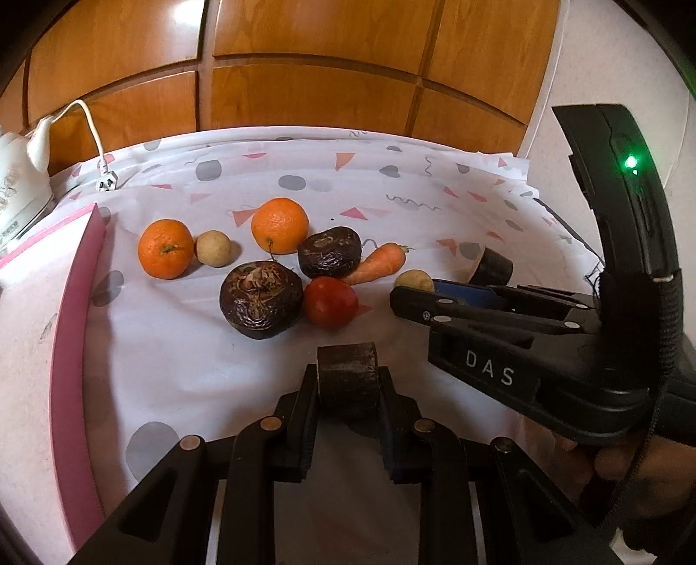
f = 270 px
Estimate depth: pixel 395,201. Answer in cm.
Around 28.8 cm.
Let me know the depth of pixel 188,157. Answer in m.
Around 0.292 m.
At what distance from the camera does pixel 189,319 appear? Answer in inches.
Around 5.2 in.
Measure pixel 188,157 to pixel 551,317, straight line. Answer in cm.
Around 43.8 cm.
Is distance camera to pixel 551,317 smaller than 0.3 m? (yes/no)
Yes.
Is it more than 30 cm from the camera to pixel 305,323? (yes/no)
No.
